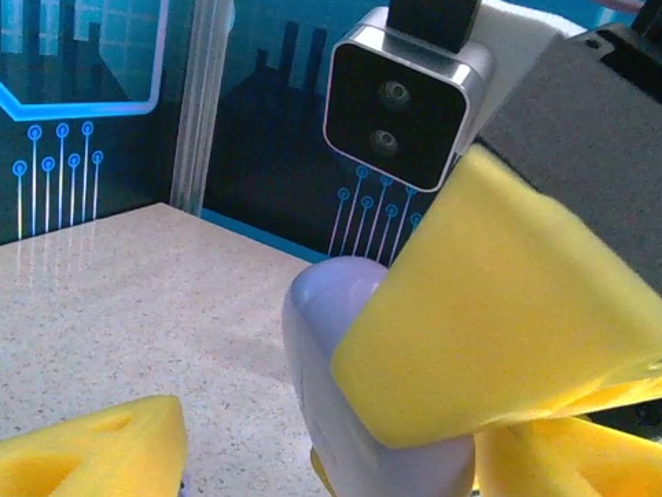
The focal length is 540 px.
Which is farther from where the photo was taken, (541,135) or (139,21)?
(139,21)

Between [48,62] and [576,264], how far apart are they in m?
0.647

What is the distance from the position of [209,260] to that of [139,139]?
0.706 feet

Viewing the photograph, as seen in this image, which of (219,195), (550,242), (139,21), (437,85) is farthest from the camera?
(219,195)

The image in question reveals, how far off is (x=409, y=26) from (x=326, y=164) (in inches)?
24.41

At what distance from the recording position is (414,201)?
2.357 feet

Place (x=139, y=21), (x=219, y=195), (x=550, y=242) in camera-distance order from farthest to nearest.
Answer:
(x=219, y=195) → (x=139, y=21) → (x=550, y=242)

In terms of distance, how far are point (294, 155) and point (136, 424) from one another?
71.5cm

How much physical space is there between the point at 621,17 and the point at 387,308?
0.630m

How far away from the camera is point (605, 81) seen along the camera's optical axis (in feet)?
0.264

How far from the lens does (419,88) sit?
144mm

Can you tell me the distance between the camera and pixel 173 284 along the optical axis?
0.598m

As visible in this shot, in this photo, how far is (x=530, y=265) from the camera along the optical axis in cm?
6.6

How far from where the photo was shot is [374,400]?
0.075m

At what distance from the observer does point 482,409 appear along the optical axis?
6.8 centimetres

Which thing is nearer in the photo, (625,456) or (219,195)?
(625,456)

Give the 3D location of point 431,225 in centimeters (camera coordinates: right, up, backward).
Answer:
(1.4, 0.3, -7.3)

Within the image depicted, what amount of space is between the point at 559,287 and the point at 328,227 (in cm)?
72.0

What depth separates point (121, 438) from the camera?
0.075 metres

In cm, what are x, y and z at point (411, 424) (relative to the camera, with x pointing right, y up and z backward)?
(1.1, -2.4, -7.2)

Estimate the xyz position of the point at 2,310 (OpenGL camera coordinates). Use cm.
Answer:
(-30.1, -5.7, -48.3)

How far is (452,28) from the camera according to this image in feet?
0.451

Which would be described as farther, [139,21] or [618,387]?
[139,21]
